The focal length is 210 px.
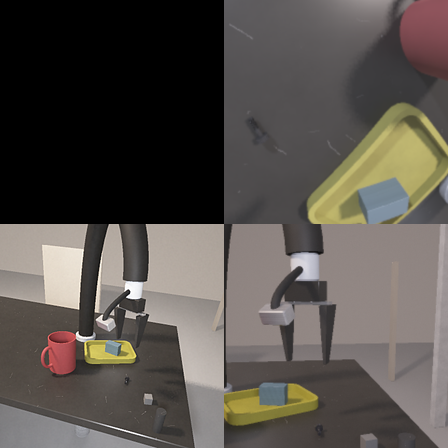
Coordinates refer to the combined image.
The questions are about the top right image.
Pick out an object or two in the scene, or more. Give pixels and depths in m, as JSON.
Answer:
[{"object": "block", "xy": [382, 200], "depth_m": 0.239}, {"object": "tray", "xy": [389, 161], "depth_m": 0.264}]

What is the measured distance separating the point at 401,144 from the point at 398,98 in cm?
6.0

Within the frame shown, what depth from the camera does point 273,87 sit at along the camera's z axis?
202 mm

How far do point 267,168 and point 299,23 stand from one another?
0.166 m

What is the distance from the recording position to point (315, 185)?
0.252 meters

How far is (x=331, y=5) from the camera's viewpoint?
192 millimetres

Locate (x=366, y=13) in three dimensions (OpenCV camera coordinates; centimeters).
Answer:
(3.7, -10.2, 20.3)

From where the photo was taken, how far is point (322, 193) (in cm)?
23.9

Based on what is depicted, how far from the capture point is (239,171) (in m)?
0.221

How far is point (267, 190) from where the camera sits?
238mm

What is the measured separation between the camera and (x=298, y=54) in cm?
19.8

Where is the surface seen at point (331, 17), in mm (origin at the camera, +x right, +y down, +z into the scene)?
(0, -94, 195)

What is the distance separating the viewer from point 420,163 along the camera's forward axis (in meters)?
0.280
